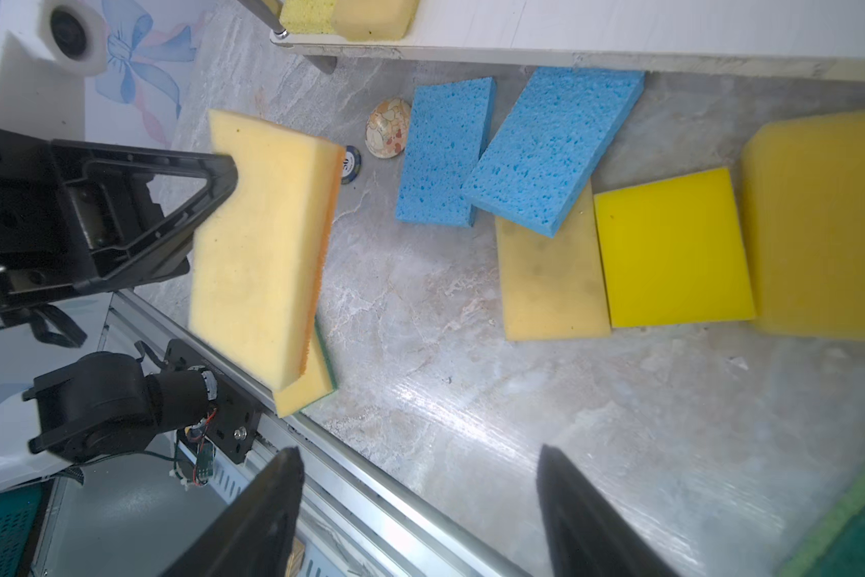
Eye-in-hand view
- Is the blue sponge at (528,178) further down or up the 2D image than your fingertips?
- up
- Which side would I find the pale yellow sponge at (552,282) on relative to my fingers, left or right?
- right
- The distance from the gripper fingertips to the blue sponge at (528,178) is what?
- 20 centimetres
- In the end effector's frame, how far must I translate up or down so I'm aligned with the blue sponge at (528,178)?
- 3 centimetres up
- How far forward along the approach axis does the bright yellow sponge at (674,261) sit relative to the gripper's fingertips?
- 12 centimetres
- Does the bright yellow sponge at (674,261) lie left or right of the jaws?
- right
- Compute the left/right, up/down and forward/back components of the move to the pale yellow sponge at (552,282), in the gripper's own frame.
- 10 centimetres right; 3 centimetres down; 15 centimetres forward
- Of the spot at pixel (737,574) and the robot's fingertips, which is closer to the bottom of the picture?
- the spot at pixel (737,574)
